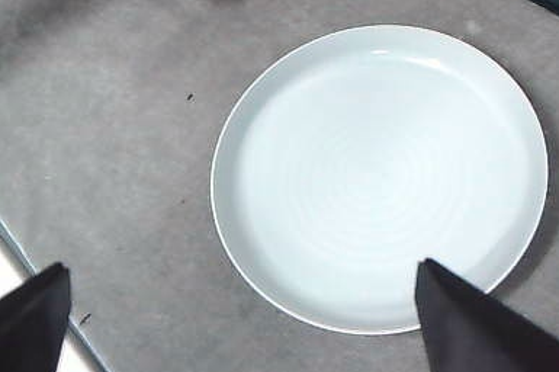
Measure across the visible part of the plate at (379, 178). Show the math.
True size ~ 18.7 cm
Edge pixels: (228, 255), (529, 99)
Apparent size = sqrt((529 - 228)**2 + (255 - 99)**2) = 339 px
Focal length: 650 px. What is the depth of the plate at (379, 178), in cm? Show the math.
Distance = focal length * true size / apparent size = 650 * 18.7 / 339 = 35.9 cm
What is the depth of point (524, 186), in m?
0.345
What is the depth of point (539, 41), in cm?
38.6
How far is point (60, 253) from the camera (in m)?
0.432
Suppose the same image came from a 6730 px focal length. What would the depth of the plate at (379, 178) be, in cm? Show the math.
Distance = focal length * true size / apparent size = 6730 * 18.7 / 339 = 371.2 cm
